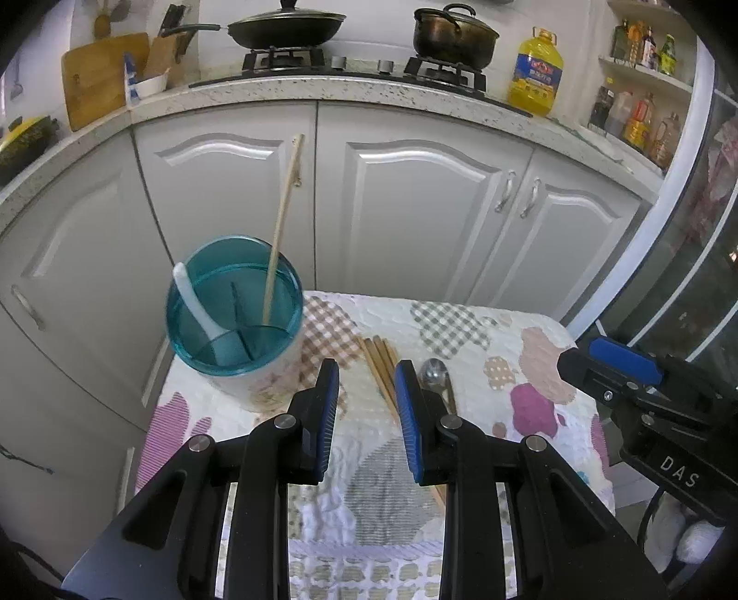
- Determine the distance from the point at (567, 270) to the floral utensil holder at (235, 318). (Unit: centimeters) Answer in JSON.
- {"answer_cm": 87.5}
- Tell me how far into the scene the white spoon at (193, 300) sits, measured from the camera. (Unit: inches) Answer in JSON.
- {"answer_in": 8.6}
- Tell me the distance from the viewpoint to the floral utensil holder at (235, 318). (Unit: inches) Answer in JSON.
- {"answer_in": 9.2}
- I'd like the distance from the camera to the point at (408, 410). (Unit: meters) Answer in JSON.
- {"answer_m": 0.091}
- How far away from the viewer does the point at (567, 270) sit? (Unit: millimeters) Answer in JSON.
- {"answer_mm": 703}
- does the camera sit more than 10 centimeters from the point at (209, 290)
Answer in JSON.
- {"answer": true}
